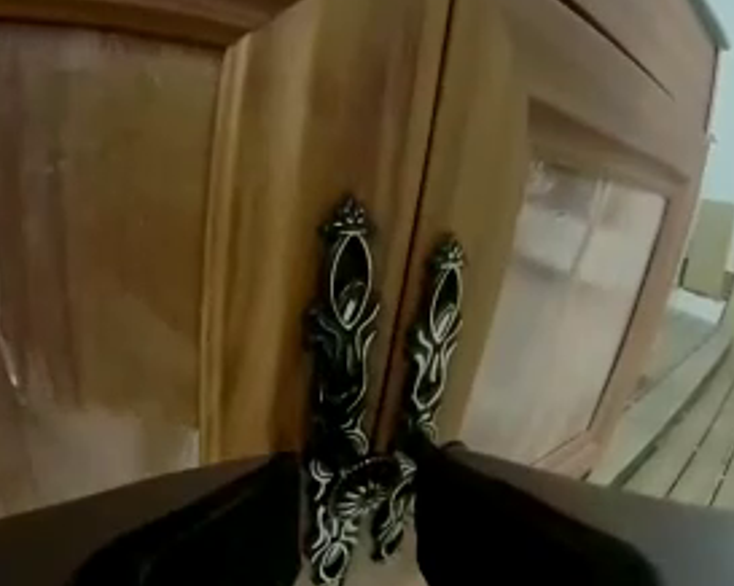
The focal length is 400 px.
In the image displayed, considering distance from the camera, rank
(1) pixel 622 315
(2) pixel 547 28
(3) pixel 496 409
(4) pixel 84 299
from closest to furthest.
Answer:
(4) pixel 84 299 → (2) pixel 547 28 → (3) pixel 496 409 → (1) pixel 622 315

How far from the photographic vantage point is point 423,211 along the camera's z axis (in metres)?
0.102

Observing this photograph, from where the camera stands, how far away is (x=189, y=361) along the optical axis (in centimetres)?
9.7

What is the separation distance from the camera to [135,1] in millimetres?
61

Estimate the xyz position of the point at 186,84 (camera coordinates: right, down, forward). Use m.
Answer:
(-0.038, -0.043, 0.075)

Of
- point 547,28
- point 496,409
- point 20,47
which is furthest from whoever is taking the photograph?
point 496,409

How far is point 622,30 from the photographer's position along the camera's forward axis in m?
0.136

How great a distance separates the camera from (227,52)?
0.247ft

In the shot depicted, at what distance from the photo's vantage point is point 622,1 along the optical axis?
13.0cm

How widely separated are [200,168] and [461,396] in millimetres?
119

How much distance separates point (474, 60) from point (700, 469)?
3.544ft

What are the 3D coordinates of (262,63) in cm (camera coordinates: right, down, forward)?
(-2.2, -4.7, 7.4)

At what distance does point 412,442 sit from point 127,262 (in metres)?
0.092

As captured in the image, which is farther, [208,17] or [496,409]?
[496,409]

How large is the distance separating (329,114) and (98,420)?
9.2 cm

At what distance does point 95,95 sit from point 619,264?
245 mm

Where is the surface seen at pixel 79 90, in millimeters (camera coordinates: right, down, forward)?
(-57, -39, 64)

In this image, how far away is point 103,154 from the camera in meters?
0.071

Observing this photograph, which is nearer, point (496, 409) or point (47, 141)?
point (47, 141)

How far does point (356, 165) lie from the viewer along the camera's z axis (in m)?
0.099

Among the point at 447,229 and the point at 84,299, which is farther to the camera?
the point at 447,229

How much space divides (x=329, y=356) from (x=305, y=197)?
0.126 ft

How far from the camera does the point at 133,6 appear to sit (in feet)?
0.200
